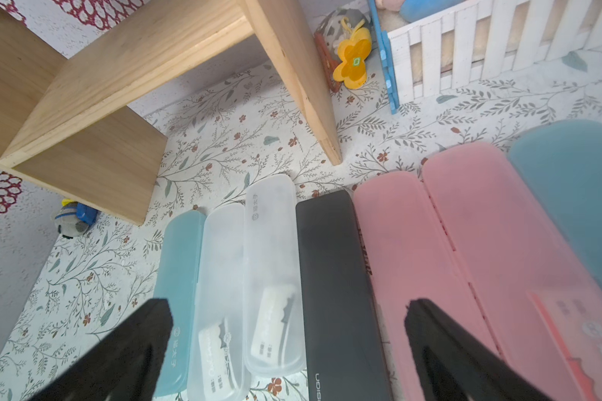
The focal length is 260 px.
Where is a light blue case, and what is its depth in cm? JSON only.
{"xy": [178, 271], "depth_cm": 37.8}
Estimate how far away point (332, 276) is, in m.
0.266
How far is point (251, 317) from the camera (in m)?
0.306
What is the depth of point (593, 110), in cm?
25.0
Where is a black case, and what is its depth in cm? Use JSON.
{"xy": [346, 361], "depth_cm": 22.5}
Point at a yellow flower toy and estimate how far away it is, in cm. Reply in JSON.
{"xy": [353, 49], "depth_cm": 37.1}
